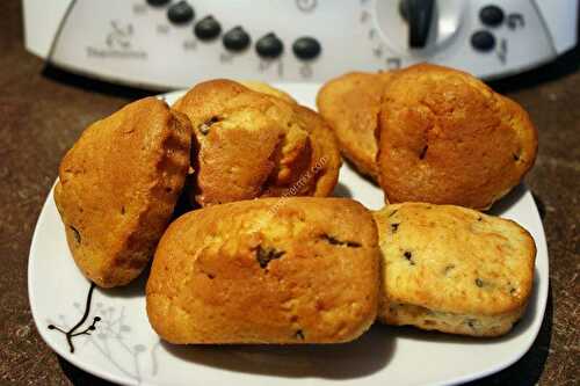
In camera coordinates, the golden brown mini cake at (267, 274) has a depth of 36.9 centimetres.
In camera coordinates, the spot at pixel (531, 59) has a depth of 53.0 centimetres.
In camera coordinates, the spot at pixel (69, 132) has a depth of 53.1 centimetres.
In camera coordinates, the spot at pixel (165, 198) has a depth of 39.8 centimetres.
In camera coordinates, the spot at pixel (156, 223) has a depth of 40.0 centimetres.
